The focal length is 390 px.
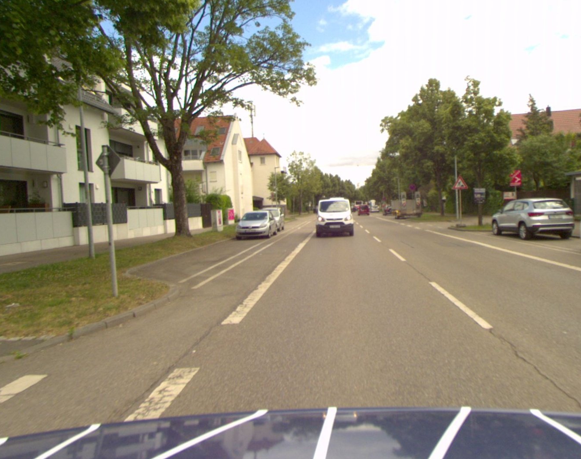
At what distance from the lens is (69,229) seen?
61.0 feet

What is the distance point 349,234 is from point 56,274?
14196mm

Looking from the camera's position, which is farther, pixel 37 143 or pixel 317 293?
pixel 37 143

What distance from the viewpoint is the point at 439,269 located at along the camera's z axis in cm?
965

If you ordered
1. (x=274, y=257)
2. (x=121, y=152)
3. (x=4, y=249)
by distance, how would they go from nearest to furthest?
(x=274, y=257)
(x=4, y=249)
(x=121, y=152)

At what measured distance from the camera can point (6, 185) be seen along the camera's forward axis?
17531mm

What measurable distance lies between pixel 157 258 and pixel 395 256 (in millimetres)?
7812

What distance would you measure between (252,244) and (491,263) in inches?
442

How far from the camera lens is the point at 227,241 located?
65.5ft

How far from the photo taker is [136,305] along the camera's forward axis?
7.15 meters

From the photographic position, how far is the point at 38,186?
1851 cm

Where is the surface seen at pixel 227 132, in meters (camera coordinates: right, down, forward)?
(-6.80, -10.84, 44.60)

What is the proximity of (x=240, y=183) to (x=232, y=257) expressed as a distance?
104ft

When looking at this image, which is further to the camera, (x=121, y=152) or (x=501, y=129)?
(x=121, y=152)

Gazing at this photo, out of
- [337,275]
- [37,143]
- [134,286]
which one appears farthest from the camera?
[37,143]

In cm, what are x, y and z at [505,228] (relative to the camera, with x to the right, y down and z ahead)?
(912, -4, 1579)

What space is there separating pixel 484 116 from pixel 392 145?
32976 mm

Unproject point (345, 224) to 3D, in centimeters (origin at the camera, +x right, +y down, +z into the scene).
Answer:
(305, -31, 2109)

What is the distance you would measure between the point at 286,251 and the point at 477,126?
39.7ft

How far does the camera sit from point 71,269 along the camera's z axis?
1158 cm

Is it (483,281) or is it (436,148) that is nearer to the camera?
(483,281)

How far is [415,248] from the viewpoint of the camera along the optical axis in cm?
1401

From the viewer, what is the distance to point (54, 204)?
18.6 meters
